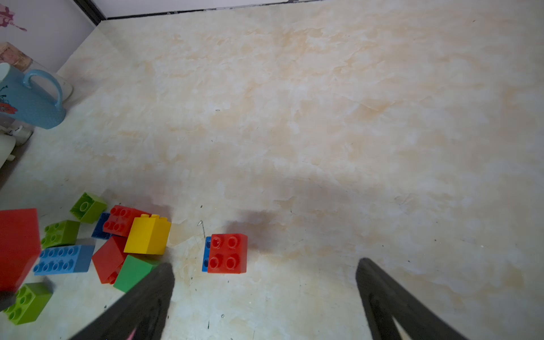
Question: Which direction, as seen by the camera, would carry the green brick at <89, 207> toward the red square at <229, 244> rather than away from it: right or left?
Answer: right

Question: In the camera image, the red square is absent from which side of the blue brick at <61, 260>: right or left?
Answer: left

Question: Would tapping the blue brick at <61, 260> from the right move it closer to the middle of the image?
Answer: no

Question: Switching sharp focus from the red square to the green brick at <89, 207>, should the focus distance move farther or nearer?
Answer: farther

